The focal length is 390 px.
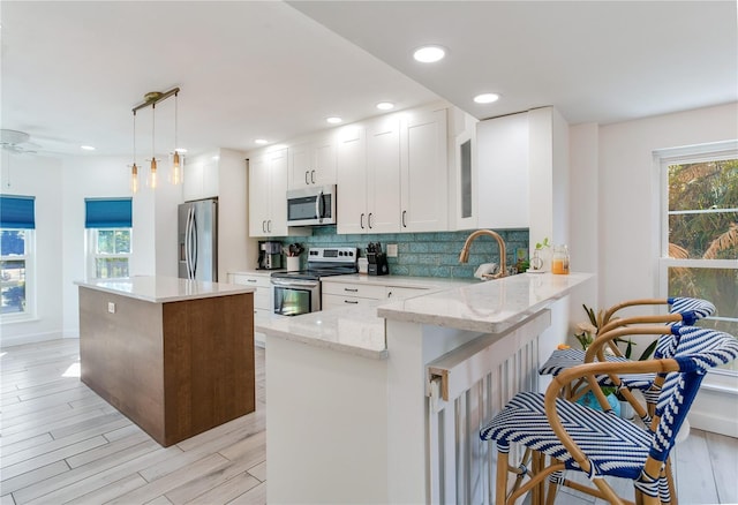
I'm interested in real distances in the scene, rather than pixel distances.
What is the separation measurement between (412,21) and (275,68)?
142cm

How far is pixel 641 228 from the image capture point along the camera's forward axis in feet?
9.71

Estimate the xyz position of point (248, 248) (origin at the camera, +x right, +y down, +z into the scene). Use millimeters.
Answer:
(-1604, -54, 5145)

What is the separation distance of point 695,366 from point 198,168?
5.43 m

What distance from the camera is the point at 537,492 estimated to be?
1585 millimetres

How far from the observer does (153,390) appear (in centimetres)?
245

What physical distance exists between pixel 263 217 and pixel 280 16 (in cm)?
306

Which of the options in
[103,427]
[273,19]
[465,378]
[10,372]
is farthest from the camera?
[10,372]

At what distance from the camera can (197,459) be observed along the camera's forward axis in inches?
87.7

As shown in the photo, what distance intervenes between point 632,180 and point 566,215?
0.58 meters

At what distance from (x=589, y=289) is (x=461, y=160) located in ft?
4.72

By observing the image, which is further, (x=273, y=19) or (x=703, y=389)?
(x=703, y=389)

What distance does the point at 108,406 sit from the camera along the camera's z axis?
9.77 ft

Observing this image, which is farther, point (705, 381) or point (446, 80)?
point (705, 381)

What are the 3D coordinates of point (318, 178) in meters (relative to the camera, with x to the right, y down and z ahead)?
(-0.55, -0.81, 4.20)

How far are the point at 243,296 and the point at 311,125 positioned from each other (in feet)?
6.56

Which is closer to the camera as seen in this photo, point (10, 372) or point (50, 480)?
point (50, 480)

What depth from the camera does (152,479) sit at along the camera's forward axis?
2.04 metres

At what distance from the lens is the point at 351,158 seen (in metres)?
3.89

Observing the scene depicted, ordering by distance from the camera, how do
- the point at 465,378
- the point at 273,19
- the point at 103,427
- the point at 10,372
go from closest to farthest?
the point at 465,378 → the point at 273,19 → the point at 103,427 → the point at 10,372

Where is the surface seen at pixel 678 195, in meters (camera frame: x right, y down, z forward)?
(2.35, -0.43, 2.94)

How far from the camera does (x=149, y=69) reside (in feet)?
8.65

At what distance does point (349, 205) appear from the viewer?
392 centimetres
